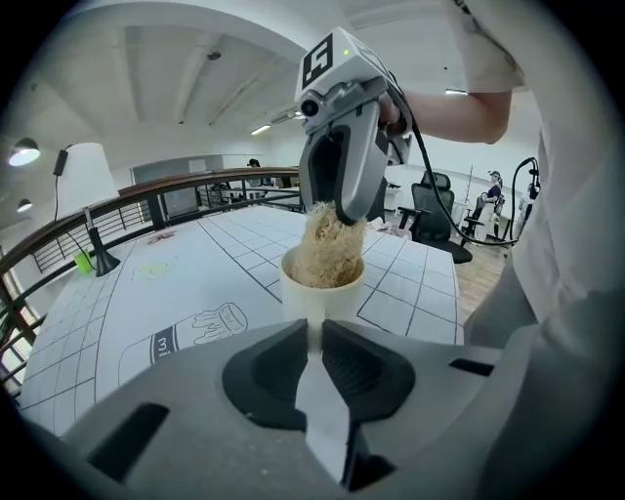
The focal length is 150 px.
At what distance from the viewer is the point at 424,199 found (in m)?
1.31

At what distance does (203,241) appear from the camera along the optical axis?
399mm

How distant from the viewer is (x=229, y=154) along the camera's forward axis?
14.074ft

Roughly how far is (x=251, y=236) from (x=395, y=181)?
4.47 m

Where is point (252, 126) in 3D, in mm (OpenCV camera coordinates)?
(-2177, -4385, 4234)

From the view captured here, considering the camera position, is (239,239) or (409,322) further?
(239,239)

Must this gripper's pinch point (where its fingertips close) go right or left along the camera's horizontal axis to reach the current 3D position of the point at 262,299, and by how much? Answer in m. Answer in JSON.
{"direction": "left", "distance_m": 0.085}

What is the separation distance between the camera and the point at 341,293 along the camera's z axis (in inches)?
4.55

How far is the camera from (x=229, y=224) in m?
0.55

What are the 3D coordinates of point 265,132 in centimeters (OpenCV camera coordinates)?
(-178.2, -432.9, 457.3)

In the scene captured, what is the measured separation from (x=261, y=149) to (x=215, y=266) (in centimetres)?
606.6

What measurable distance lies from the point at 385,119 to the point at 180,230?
73.1 cm

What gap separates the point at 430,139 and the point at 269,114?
4961mm

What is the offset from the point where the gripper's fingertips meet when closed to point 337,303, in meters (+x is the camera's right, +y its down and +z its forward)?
(0.012, -0.007, 0.006)

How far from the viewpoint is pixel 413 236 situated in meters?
1.25

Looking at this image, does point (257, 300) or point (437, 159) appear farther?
point (437, 159)

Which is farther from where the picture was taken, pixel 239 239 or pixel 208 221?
pixel 208 221

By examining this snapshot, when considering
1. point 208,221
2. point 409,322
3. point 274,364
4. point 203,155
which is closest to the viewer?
point 274,364

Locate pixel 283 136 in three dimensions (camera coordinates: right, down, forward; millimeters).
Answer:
(-1058, -4078, 4605)

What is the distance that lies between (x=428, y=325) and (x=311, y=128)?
29.3 cm

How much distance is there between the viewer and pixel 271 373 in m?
0.06

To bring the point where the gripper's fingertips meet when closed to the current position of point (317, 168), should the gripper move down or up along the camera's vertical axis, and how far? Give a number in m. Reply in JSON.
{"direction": "up", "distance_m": 0.133}

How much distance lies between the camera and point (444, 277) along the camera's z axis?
0.25 m

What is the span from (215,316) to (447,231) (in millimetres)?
1830

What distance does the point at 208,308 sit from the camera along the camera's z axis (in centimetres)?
18.7

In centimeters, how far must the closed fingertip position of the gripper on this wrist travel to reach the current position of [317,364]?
8.0

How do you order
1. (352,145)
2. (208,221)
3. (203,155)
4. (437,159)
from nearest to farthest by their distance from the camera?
(352,145) < (208,221) < (437,159) < (203,155)
